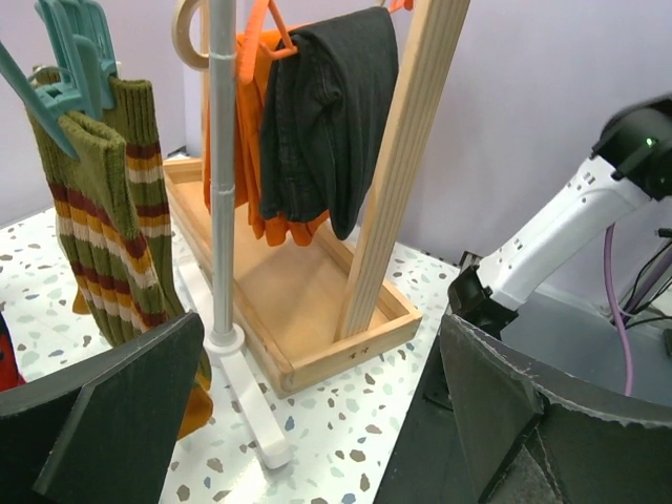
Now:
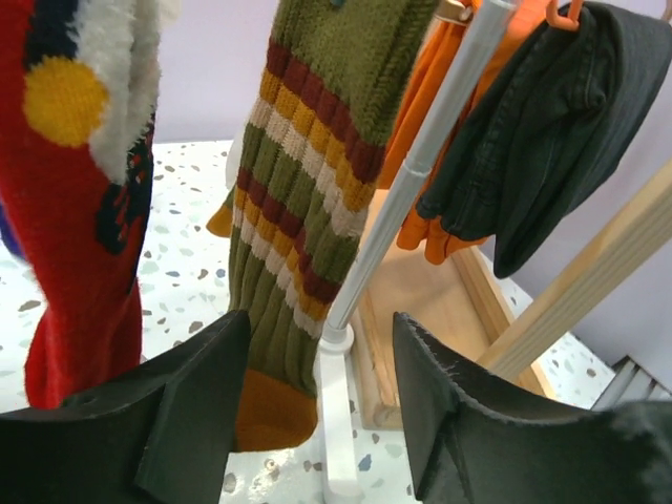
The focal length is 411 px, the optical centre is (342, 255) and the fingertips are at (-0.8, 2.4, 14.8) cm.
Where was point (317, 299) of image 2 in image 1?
[155, 327]
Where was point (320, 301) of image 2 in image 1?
[157, 327]
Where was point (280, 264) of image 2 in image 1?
[129, 312]
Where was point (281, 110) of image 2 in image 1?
[78, 220]
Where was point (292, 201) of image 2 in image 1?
[115, 272]
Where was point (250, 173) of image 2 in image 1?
[79, 264]
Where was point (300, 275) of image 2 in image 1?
[140, 316]
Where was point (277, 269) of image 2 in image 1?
[129, 316]
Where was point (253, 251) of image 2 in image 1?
[108, 312]
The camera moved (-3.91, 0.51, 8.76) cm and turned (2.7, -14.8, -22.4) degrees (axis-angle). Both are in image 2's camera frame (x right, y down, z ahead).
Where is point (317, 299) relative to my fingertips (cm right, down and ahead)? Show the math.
Same point in image 1: (155, 327)
Lens distortion: small
Without the rotation = (155, 327) rotated by (-2.7, 14.8, 22.4) degrees = (254, 288)
Parallax in x = 254 − 317 = -63 px
Pixels from centre = 254 − 342 = -88 px
Depth = (focal length × move right − pixels from centre × move ahead) ÷ parallax = (411 × (-3.91) − (-88) × 8.76) ÷ (-63) = (-1607.01 − (-770.88)) ÷ (-63) = -836.13 ÷ (-63) = 13.3 cm
Right of the camera = (x − centre x) × depth ÷ focal length = (317 − 342) × 13.3 ÷ 411 = -0.8 cm
Down from the camera = (y − centre y) × depth ÷ focal length = (299 − 255) × 13.3 ÷ 411 = 1.4 cm
From the fingertips = (right, down, depth) − fingertips = (-0.8, 1.4, 13.3) − (-0.8, 2.4, 14.8) = (0.0, -1.0, -1.5) cm
Between the fingers? no
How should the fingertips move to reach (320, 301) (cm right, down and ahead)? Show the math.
Same point in image 1: (157, 327)
Lens distortion: small
Without the rotation = (157, 327) rotated by (-2.7, 14.8, 22.4) degrees = (255, 289)
Parallax in x = 255 − 320 = -65 px
Pixels from centre = 255 − 342 = -87 px
Depth = (focal length × move right − pixels from centre × move ahead) ÷ parallax = (411 × (-3.91) − (-87) × 8.76) ÷ (-65) = (-1607.01 − (-762.12)) ÷ (-65) = -844.89 ÷ (-65) = 13.0 cm
Right of the camera = (x − centre x) × depth ÷ focal length = (320 − 342) × 13.0 ÷ 411 = -0.7 cm
Down from the camera = (y − centre y) × depth ÷ focal length = (301 − 255) × 13.0 ÷ 411 = 1.5 cm
From the fingertips = (right, down, depth) − fingertips = (-0.7, 1.5, 13.0) − (-0.8, 2.4, 14.8) = (0.1, -0.9, -1.8) cm
Between the fingers? no
